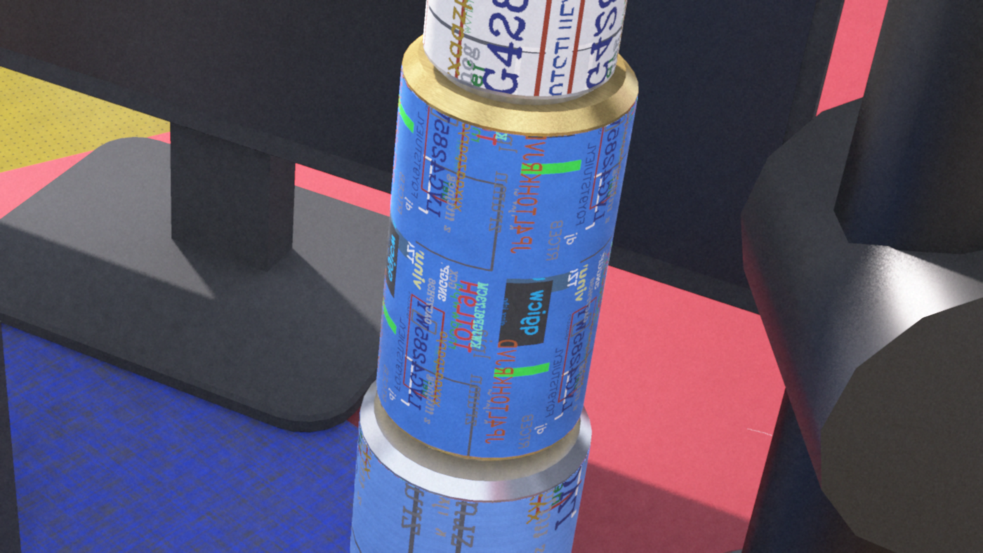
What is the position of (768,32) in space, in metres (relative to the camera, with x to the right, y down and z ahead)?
(0.105, -0.093, 0.613)

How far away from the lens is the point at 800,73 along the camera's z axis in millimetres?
616

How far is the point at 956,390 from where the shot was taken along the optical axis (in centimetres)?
44.0

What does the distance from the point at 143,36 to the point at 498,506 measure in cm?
34.8

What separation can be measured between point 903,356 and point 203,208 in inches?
17.34

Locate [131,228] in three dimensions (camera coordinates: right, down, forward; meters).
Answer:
(-0.181, -0.024, 0.813)

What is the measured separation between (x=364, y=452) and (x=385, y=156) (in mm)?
237

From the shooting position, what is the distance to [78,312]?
0.752 meters

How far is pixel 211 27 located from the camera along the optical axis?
71.9 centimetres

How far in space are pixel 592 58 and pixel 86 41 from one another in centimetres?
39.9

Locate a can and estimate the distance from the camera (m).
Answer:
(497, 260), 0.446 m

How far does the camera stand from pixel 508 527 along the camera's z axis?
1.617 ft

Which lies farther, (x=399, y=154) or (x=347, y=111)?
(x=347, y=111)

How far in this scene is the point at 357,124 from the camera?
71.3 centimetres

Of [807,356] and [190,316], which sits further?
[190,316]

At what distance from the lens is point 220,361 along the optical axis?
733 millimetres

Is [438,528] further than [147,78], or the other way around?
[147,78]

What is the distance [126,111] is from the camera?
107.36 inches
